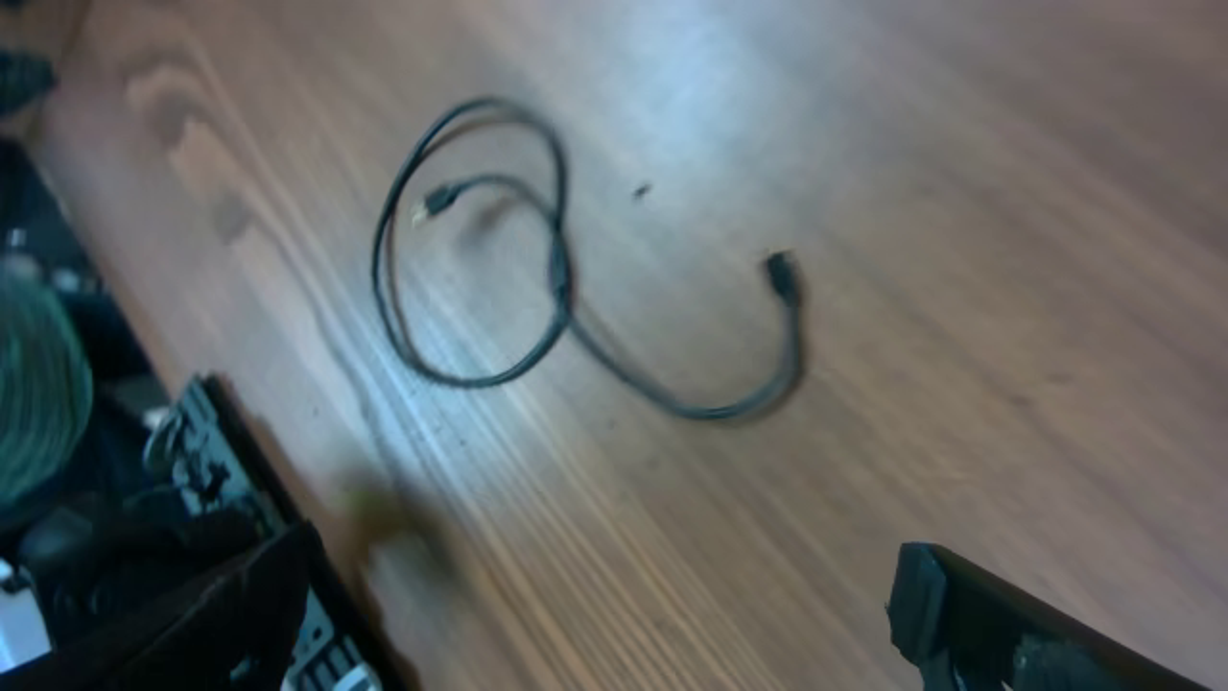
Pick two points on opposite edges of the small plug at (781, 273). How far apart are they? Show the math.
True size ~ 2.9 cm
Opposite edges: (775, 252), (790, 304)
Apparent size = sqrt((790 - 775)**2 + (304 - 252)**2) = 54 px
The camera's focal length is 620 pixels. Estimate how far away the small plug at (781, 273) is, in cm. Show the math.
Distance = focal length * true size / apparent size = 620 * 2.9 / 54 = 33.3 cm
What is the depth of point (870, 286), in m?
0.316
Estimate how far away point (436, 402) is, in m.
0.426
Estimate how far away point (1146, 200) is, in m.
0.271
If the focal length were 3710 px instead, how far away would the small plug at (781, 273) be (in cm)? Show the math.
Distance = focal length * true size / apparent size = 3710 * 2.9 / 54 = 199.2 cm
